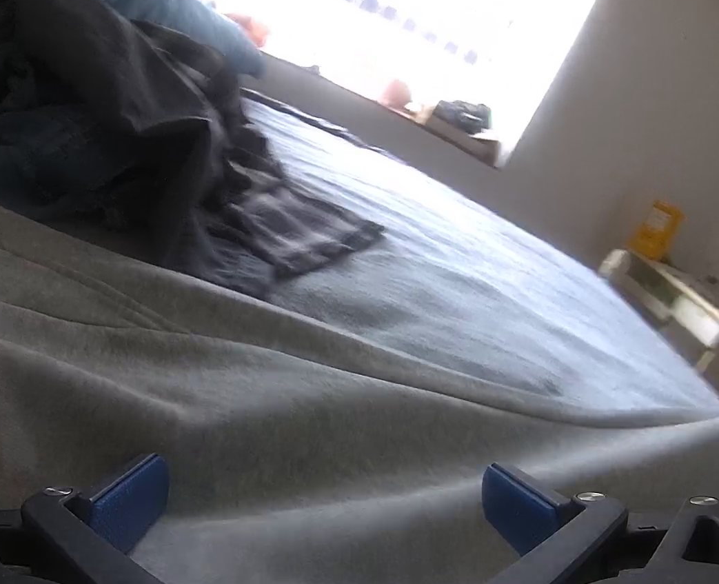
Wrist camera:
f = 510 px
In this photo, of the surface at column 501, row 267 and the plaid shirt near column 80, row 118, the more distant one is the surface at column 501, row 267.
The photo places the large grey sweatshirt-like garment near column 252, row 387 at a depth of 18.6 cm.
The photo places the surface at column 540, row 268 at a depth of 87.5 cm.
